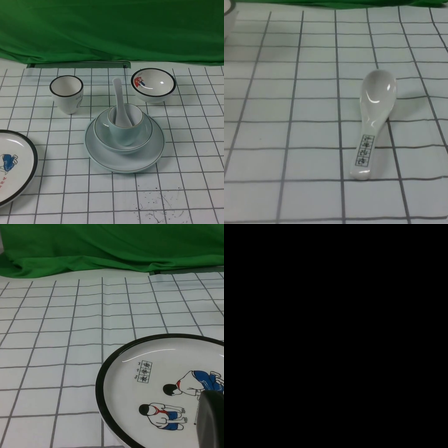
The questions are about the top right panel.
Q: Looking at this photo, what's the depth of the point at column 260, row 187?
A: 31.4 cm.
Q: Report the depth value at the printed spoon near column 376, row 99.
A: 38.4 cm.
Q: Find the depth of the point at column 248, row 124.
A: 38.0 cm.
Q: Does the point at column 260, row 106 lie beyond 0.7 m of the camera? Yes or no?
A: No.
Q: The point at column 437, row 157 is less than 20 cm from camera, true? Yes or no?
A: No.
